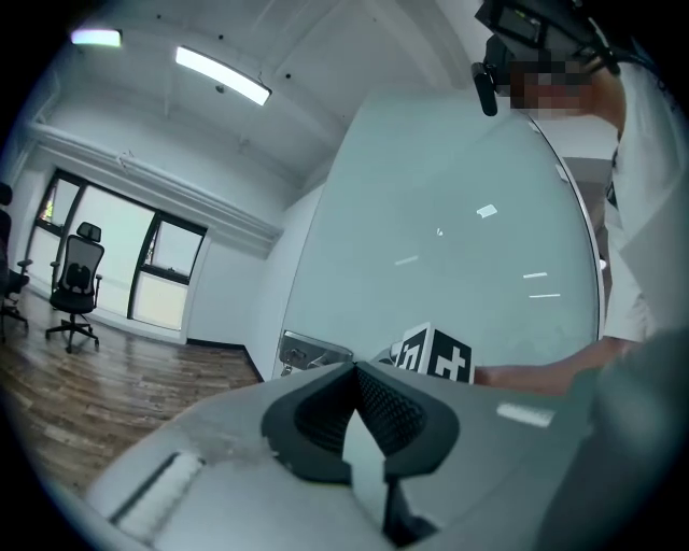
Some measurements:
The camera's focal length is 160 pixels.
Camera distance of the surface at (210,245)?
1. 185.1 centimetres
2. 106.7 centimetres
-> 1
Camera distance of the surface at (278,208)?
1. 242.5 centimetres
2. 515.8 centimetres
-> 1
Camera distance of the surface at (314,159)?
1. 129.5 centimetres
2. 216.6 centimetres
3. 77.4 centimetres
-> 2
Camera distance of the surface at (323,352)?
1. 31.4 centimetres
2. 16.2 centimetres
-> 1
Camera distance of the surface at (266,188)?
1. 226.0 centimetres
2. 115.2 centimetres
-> 1
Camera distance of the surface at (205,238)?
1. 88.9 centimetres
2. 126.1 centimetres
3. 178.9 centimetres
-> 3
